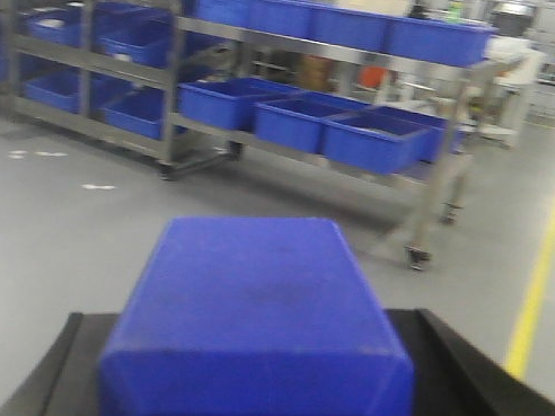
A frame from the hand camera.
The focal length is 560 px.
Operator: camera to the point at x=543, y=313 distance pls
Use m.
Robot: Around 2.16 m
Operator: I'm wondering how far the point at x=466, y=271 is from the point at x=77, y=203. Use m.
Robot: Around 1.73 m
Operator: In terms of distance from the camera, does the point at x=2, y=333 exceed the point at x=428, y=292? Answer yes or no.
Robot: No
